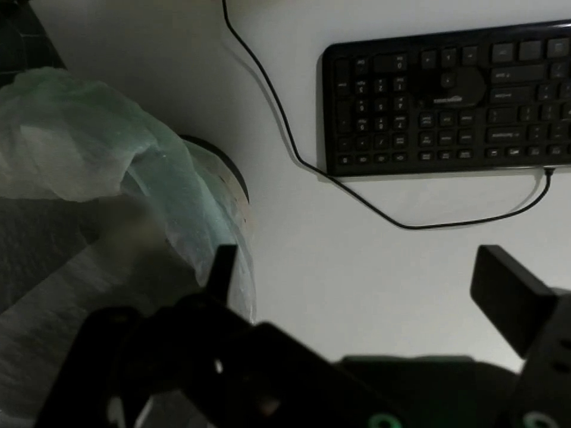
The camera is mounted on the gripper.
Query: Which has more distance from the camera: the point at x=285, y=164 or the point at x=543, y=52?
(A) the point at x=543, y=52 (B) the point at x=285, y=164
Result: B
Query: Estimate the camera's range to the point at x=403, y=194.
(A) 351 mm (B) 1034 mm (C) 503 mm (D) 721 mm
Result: C
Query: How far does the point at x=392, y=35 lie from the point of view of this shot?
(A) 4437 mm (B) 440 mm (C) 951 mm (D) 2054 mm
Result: B
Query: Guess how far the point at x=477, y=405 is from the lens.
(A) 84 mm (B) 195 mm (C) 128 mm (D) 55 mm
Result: A
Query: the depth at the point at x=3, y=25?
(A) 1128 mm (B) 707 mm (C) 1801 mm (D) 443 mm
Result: D
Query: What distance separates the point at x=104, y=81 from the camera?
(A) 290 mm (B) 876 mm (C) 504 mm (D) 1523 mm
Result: C
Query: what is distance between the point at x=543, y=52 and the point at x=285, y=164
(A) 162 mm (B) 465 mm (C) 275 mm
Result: C
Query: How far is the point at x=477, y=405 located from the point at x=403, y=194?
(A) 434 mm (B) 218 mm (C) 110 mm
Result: A
